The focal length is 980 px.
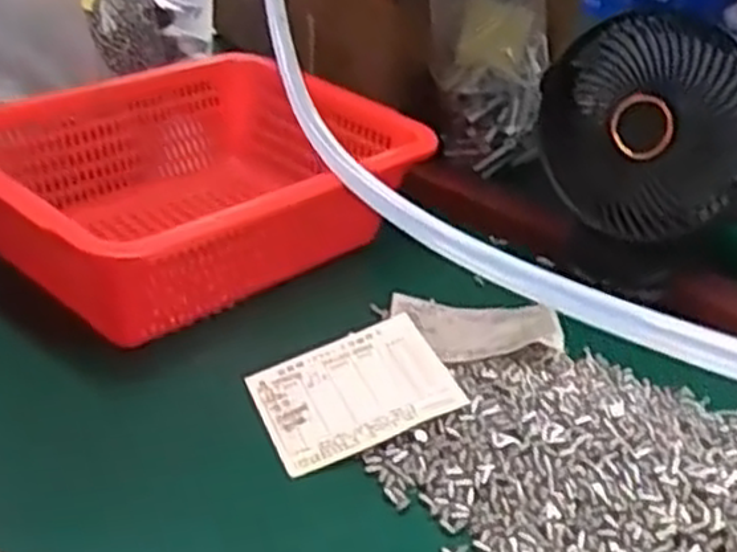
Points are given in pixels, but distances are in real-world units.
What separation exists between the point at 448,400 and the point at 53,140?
385 mm

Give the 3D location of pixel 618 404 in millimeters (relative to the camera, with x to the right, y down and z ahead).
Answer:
(146, 75, 580)

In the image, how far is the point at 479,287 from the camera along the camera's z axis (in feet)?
2.323

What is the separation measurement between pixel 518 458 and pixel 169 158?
0.431 m

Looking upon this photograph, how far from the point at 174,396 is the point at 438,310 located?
19.4 centimetres

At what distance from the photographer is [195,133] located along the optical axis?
0.838m

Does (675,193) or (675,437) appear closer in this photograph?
(675,437)

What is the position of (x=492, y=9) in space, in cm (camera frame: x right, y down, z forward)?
(11.2, -24.0, 88.9)

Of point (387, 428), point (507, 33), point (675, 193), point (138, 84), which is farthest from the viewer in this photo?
point (507, 33)

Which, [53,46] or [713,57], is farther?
[53,46]

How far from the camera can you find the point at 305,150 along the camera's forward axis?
0.891m

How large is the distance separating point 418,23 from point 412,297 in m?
0.302

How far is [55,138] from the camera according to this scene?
74.8 cm

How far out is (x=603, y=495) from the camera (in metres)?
0.518

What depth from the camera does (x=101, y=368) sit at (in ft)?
2.091

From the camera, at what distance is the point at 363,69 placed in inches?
38.79

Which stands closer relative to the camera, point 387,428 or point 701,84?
point 387,428

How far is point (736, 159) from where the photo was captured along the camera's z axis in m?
0.679

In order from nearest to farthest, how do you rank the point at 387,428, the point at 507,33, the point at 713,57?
the point at 387,428 < the point at 713,57 < the point at 507,33

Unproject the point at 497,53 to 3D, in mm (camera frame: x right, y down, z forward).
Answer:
(113, -195, 863)

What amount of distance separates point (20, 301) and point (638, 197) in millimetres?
444

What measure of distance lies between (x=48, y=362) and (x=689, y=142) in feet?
1.512

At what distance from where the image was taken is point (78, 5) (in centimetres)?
88.3
